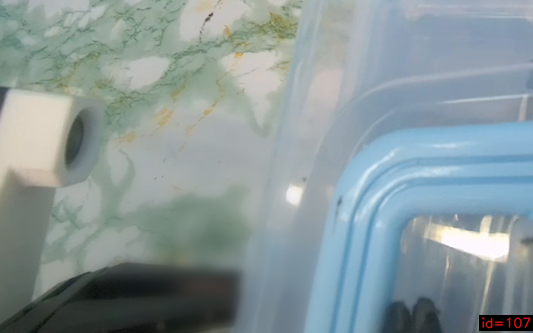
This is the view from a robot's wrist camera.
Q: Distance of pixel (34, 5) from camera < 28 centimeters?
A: nope
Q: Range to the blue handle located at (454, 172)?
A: 9.1 centimeters
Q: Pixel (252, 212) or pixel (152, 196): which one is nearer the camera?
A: pixel (252, 212)
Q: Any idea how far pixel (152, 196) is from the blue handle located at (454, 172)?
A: 26.3 centimeters
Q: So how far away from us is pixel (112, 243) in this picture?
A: 34.4 centimeters
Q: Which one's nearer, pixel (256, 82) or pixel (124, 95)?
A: pixel (256, 82)
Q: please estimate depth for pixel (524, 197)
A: 8.1 centimeters
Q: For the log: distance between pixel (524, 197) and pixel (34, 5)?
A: 47.5 centimeters
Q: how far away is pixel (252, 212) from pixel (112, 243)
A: 11.2 centimeters
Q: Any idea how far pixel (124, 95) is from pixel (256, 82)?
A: 11.9 centimeters
